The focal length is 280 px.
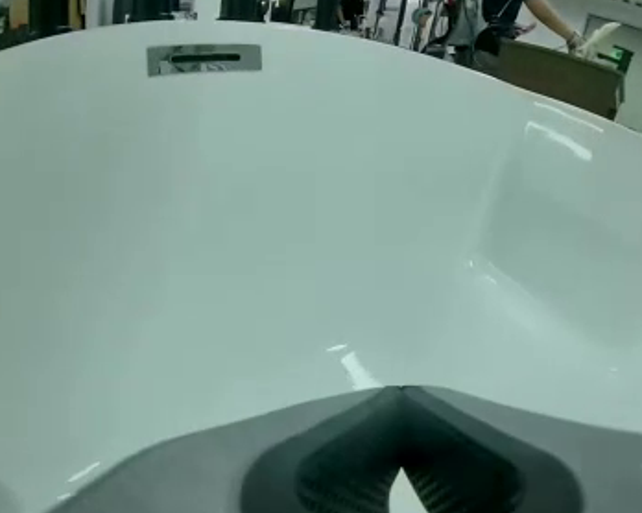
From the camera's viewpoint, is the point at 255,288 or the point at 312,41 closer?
the point at 312,41

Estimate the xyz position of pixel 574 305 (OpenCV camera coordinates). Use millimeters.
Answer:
(550, 116, 444)

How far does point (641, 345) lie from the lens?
318 millimetres

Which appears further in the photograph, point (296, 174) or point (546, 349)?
point (546, 349)

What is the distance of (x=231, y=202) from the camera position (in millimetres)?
326

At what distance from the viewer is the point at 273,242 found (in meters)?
0.379

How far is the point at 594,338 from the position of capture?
40.4 centimetres

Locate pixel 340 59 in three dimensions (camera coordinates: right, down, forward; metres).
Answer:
(0.012, -0.237, 0.297)

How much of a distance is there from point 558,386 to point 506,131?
589 millimetres

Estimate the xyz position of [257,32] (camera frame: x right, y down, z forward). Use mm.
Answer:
(-78, -226, 247)

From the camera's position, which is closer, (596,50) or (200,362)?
(200,362)

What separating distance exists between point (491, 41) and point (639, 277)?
125.2 centimetres

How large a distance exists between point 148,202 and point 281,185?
0.149 metres

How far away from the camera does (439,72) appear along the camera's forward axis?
37.7cm

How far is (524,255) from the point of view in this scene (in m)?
0.538

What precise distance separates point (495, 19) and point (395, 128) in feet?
4.065

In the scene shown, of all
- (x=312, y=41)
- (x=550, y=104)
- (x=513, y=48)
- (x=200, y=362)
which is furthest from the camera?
(x=513, y=48)

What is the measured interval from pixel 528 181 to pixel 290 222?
1.838 ft

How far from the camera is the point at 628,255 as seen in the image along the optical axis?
347 mm

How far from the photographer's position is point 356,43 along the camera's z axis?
296 millimetres

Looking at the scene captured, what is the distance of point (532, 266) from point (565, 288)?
0.095m

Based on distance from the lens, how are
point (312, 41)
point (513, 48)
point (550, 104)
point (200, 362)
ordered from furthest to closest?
point (513, 48)
point (550, 104)
point (200, 362)
point (312, 41)

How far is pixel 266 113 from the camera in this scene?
29.3cm
